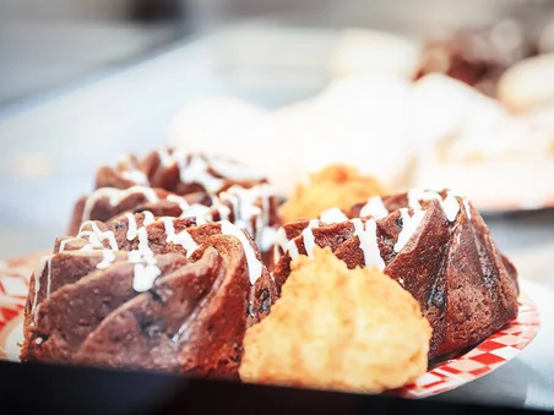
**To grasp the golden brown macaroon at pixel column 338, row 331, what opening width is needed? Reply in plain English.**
Width-wise, the golden brown macaroon at pixel column 338, row 331 comes in at 6.4 centimetres.

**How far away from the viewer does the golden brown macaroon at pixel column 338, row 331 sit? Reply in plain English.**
From the lens, the golden brown macaroon at pixel column 338, row 331 is about 45.1 centimetres away.

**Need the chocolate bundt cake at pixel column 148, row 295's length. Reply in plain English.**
Measured end to end, the chocolate bundt cake at pixel column 148, row 295 is approximately 8.7 centimetres.

